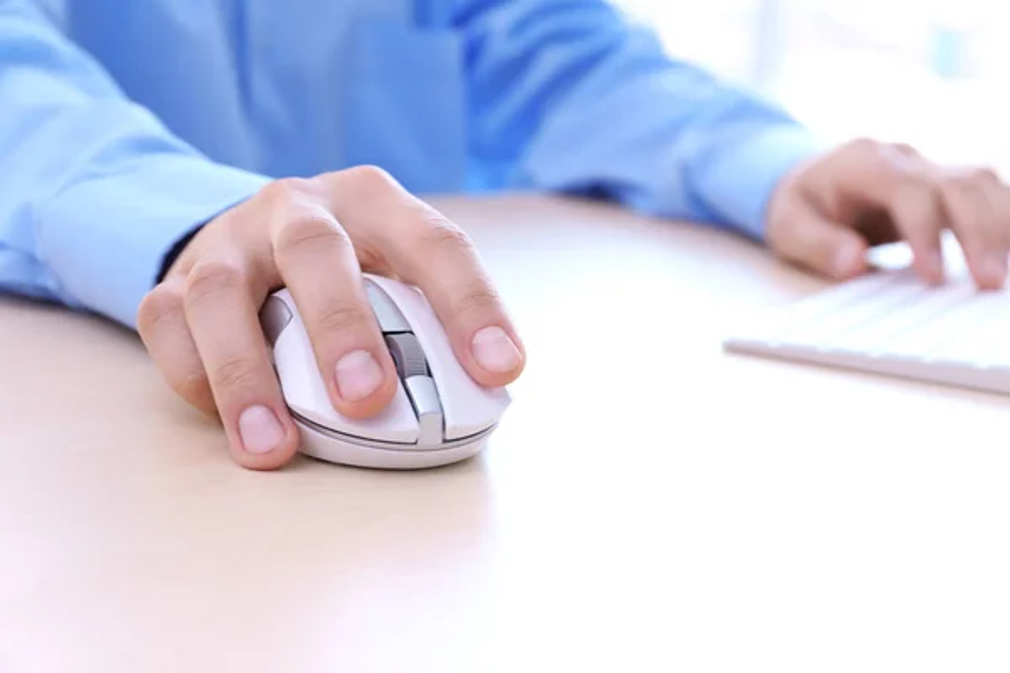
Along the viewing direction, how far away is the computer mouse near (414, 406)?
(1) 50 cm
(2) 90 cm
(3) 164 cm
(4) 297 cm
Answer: (1)
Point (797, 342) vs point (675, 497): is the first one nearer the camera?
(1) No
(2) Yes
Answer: (1)
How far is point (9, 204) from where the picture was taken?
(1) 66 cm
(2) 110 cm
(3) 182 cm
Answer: (1)
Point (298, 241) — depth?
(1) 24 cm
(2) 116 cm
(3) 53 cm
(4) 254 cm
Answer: (3)
